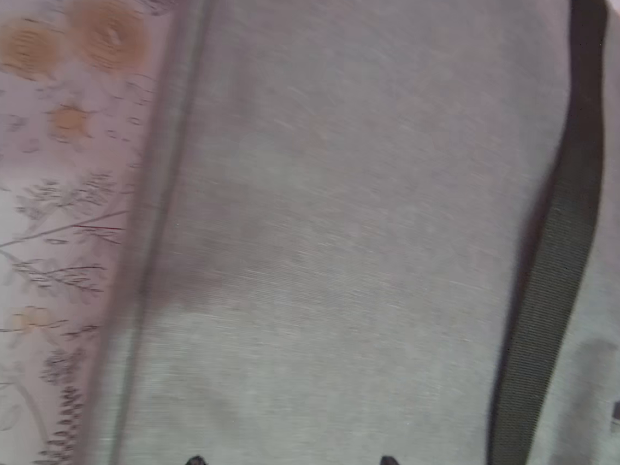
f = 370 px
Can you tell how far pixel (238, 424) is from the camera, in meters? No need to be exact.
About 0.13 m.

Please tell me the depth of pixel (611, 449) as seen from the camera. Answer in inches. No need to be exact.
About 9 in.

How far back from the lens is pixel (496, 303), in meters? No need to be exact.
About 0.19 m.

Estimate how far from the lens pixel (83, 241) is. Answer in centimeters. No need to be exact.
About 20 cm.

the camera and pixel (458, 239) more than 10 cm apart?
Yes.

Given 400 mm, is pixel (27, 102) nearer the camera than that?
Yes.

